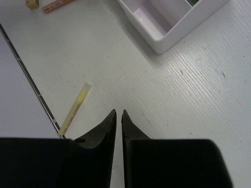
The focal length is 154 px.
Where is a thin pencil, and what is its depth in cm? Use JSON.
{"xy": [74, 110], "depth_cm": 28.9}
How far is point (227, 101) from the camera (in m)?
0.233
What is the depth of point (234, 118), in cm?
23.1
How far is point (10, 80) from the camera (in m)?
0.335
